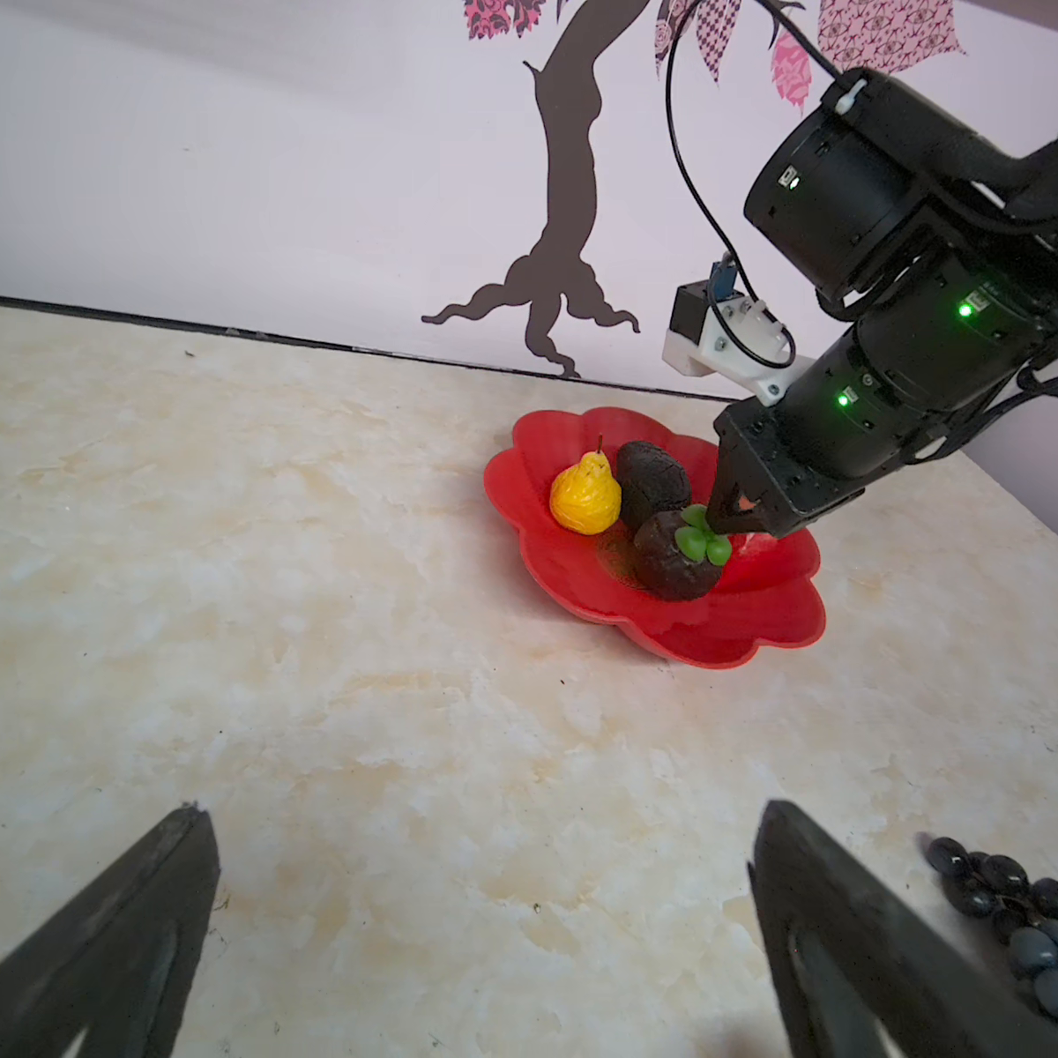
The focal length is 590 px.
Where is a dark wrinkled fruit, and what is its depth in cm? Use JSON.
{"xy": [653, 482], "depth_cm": 45.7}
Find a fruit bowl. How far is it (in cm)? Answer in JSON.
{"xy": [764, 607], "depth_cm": 42.0}
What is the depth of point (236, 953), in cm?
24.1
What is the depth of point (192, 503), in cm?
40.6
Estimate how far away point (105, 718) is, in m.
0.294
